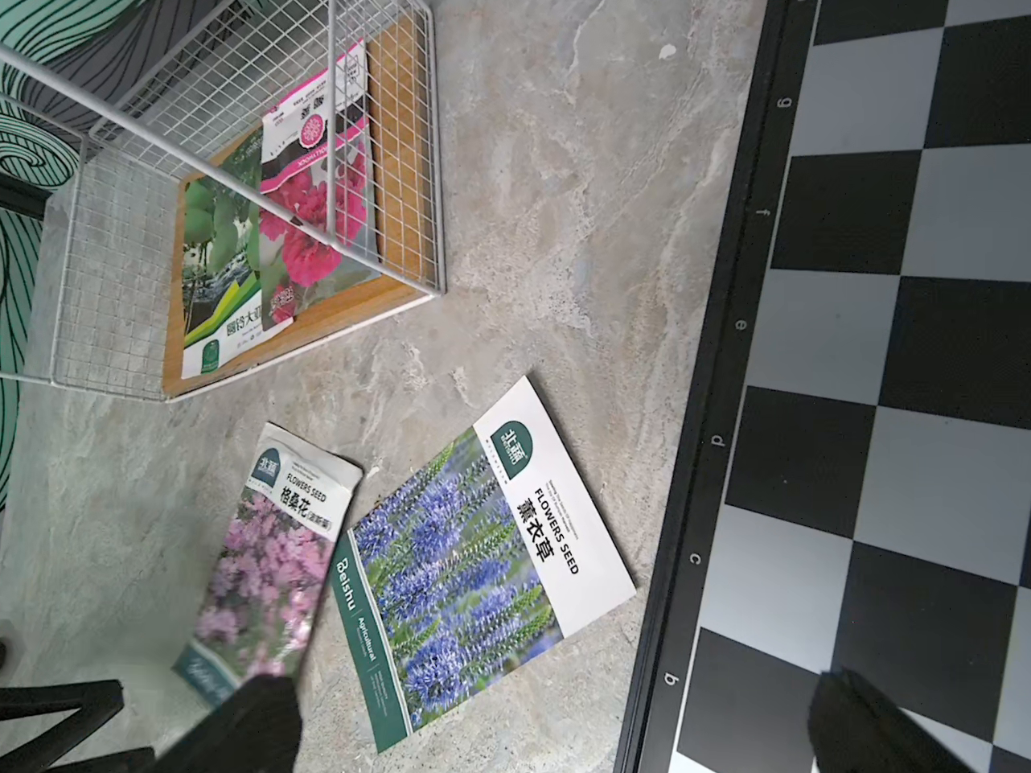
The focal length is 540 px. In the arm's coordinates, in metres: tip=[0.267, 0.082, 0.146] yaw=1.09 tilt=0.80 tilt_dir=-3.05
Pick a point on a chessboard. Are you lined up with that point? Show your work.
Chessboard: pixel (988, 485)
Going straight down, the gripper lands at: (698, 604)
Gap right in the picture ≈ 0.084 m
Gap up in the picture ≈ 0.037 m
Picture right, in the arm's axes = (cos(yaw), sin(yaw)) = (cos(1.09), sin(1.09)) = (0.462, 0.887)
Picture up, in the arm's axes = (-sin(yaw), cos(yaw)) = (-0.887, 0.462)
Move = gap right * picture right + gap up * picture up = 0.084 * (0.462, 0.887) + 0.037 * (-0.887, 0.462) = (0.006, 0.092) m
Target = tip + move = (0.267, 0.082) + (0.006, 0.092) = (0.273, 0.174) m
Length of the move = sqrt(0.006^2 + 0.092^2) = 0.092 m
Lined up (within 0.02 m)? 0.092 >= 0.02, so no
